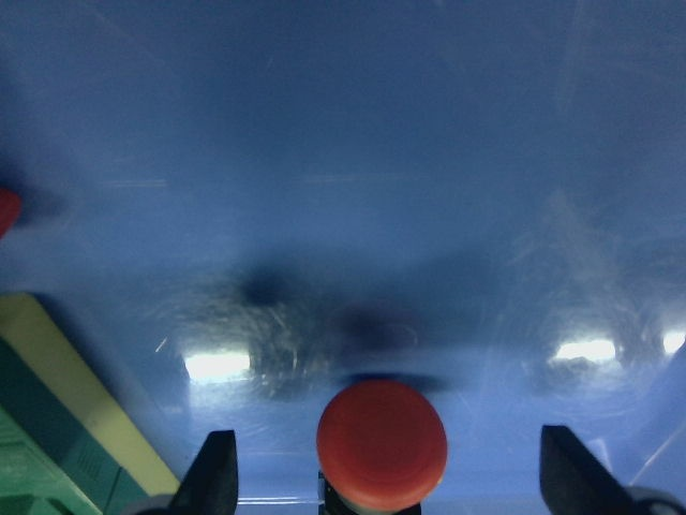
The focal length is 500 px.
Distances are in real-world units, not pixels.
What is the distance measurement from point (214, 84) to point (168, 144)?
0.018 meters

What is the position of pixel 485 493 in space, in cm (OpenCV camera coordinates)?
(6.2, 10.6, 22.2)

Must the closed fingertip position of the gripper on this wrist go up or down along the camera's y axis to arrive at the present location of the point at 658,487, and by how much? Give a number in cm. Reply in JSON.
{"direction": "down", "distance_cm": 4.3}

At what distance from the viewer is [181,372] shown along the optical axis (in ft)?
0.516

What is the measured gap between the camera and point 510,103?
101mm

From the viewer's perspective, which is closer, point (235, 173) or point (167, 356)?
point (235, 173)

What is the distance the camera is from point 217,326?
0.143 metres

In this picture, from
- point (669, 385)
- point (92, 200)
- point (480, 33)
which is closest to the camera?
point (480, 33)

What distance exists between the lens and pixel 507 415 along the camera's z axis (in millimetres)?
179

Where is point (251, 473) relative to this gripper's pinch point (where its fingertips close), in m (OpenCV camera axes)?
(-0.051, 0.031, 0.043)

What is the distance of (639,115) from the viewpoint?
103 millimetres

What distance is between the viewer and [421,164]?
0.360 feet

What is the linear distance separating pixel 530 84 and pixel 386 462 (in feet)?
0.336

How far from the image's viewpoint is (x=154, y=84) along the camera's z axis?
3.80 inches

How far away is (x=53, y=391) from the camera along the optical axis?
13.9 cm

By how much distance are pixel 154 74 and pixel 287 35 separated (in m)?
0.027

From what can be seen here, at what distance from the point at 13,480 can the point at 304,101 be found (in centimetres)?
13.2

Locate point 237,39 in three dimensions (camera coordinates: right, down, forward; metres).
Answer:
(-0.020, -0.040, 0.091)

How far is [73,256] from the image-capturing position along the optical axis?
125mm

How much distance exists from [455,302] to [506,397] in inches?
2.13

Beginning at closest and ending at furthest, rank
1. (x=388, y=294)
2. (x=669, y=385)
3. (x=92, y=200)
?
(x=92, y=200)
(x=388, y=294)
(x=669, y=385)

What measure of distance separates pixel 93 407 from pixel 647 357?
0.177m

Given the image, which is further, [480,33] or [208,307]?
[208,307]

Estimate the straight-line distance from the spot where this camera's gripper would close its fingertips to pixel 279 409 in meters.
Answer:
0.038

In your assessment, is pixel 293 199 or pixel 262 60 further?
pixel 293 199

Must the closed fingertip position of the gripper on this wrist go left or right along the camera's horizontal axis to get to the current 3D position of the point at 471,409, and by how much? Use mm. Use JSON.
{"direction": "right", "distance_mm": 32}

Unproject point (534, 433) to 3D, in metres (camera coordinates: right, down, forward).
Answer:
(0.071, 0.067, 0.188)
